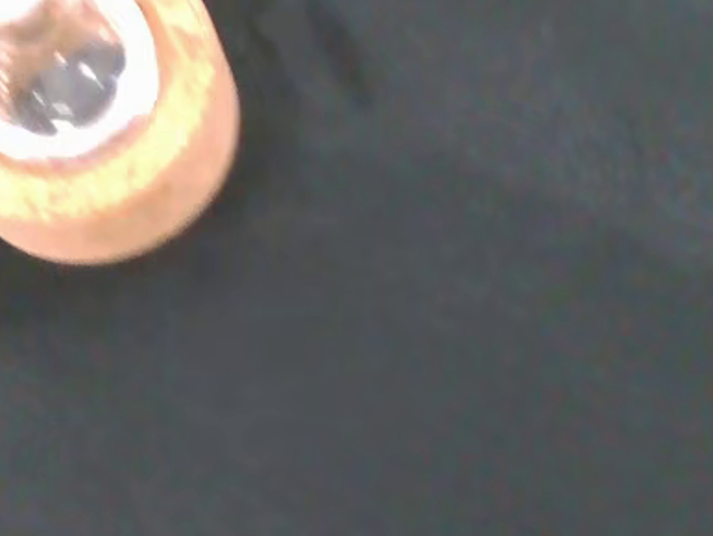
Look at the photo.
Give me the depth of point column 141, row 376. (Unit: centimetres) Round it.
28 centimetres
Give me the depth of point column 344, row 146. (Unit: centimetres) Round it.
30 centimetres
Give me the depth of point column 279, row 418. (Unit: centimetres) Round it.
28 centimetres
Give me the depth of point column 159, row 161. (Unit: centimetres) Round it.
27 centimetres
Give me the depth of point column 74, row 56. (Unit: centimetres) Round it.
26 centimetres
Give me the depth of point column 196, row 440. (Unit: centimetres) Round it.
28 centimetres
